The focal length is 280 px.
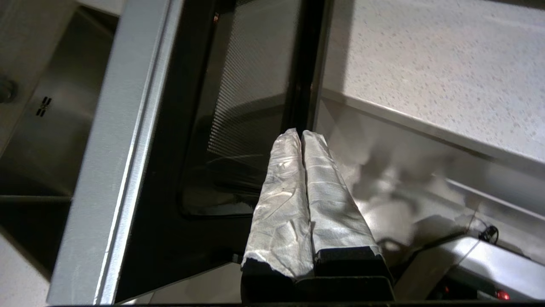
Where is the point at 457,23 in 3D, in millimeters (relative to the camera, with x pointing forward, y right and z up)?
(317, 211, 155)

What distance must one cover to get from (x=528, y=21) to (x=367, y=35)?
0.165 metres

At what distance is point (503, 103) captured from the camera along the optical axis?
293 millimetres

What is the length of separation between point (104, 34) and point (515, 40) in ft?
2.700

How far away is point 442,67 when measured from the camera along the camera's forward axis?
0.315 metres

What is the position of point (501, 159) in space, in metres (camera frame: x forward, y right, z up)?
(0.311, 0.258, -0.002)

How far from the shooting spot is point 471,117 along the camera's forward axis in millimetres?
300

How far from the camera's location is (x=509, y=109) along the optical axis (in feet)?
0.954

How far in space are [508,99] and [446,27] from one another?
10.6 centimetres

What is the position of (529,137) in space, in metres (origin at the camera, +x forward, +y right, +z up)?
(0.283, 0.263, 0.020)

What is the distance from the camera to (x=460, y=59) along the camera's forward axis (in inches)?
12.22

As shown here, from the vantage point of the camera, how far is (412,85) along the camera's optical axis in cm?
32.2

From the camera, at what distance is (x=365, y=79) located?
338 millimetres

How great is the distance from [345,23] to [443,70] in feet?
0.431

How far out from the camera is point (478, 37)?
0.308 metres

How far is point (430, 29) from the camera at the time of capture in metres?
0.324

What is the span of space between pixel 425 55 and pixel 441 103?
61mm

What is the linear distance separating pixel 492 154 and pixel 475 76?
0.088 metres
